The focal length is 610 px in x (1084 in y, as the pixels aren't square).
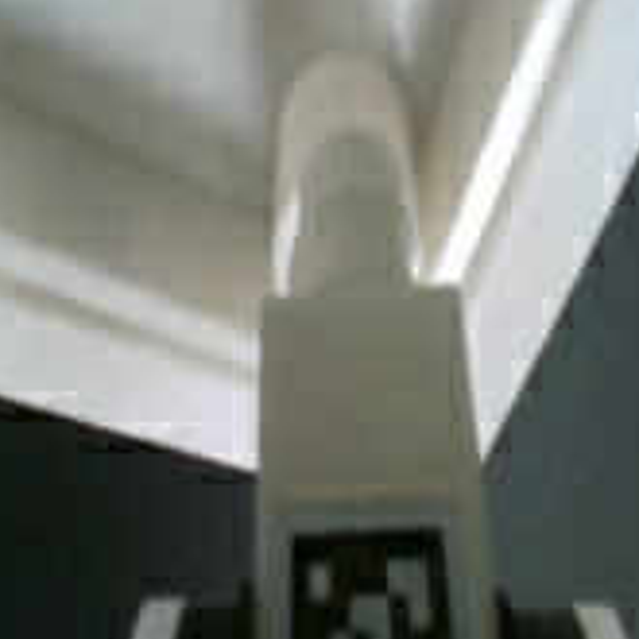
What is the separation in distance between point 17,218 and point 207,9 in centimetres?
4.9

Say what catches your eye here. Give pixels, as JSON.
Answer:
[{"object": "black-and-white square marker", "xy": [377, 633]}]

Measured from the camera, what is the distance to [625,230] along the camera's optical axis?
0.17 m

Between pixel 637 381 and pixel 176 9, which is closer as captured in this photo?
pixel 176 9

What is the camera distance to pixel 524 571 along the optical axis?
0.24 m

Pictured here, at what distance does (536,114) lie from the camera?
0.12 m

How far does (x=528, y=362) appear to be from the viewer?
5.98 inches

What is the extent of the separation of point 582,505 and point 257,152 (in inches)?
5.79

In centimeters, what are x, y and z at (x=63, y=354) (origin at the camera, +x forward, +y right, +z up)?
(14.9, -6.2, -0.5)

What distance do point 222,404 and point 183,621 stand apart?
0.08m

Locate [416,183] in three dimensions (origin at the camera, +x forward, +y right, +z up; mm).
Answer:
(155, 25, 19)

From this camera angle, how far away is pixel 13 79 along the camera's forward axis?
0.486ft

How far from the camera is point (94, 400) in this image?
0.16 meters

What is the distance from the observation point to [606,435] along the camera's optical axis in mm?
209

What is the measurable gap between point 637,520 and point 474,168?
0.481 ft

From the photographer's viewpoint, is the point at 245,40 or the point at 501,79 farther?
the point at 245,40

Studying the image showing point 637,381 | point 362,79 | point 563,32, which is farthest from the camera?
point 637,381

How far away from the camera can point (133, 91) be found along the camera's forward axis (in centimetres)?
15.0
